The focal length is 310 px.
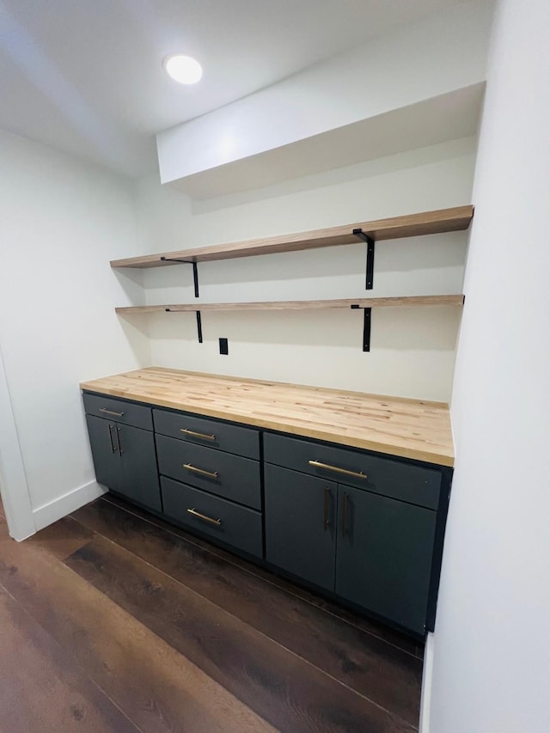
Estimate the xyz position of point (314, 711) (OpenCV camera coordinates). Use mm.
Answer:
(143, 1263, 1116)

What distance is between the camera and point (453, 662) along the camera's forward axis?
0.71 m

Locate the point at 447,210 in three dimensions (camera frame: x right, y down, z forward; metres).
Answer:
(0.68, -0.62, 1.21)

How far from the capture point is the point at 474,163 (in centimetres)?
135

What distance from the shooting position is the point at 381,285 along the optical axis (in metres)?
1.66

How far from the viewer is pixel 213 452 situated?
5.42ft

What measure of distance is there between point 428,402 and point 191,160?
1.85m

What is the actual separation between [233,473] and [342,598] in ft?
2.56

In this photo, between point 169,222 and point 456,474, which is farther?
point 169,222

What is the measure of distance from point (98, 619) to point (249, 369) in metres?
1.53

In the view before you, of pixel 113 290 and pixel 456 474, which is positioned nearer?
pixel 456 474

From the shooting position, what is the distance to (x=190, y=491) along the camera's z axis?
181 cm

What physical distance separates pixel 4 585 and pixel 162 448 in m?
1.05

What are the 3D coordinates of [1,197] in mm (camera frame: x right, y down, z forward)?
(-1573, -973, 1754)

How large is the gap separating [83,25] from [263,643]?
255 cm

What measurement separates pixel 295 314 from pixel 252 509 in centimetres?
115

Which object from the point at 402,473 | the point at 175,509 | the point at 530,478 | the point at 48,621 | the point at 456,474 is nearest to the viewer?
the point at 530,478

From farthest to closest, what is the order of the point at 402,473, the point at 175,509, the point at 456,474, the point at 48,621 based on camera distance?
the point at 175,509 > the point at 48,621 > the point at 402,473 > the point at 456,474

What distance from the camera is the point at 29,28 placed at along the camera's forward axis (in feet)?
3.66

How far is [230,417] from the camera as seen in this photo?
1537 mm

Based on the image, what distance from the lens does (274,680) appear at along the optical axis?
3.98ft

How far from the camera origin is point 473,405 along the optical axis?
0.76m

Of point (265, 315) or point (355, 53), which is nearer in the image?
point (355, 53)
